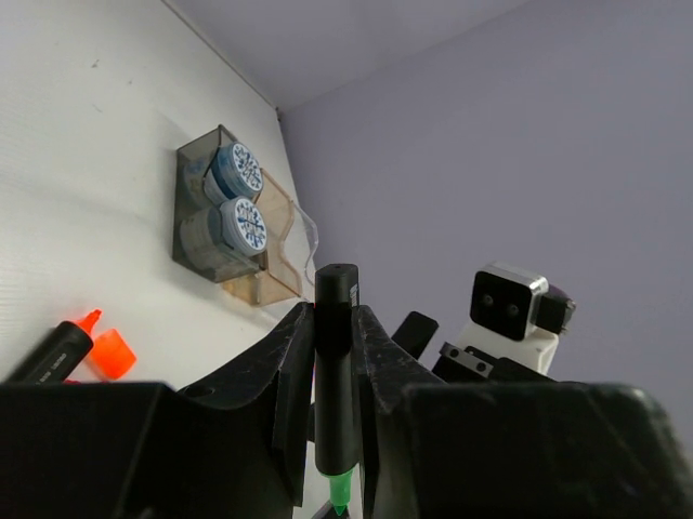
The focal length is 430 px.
When point 469,261 and point 157,137 are compared by distance to the camera, the closer is point 157,137.
The depth of point 40,280 is 28.9 centimetres.
From where the picture was taken, point 583,101 is about 72.9 centimetres away.
From the viewpoint of this photo, point 540,199 is 73.3 centimetres away.
Point 168,306 is at a depth of 39.9 centimetres.
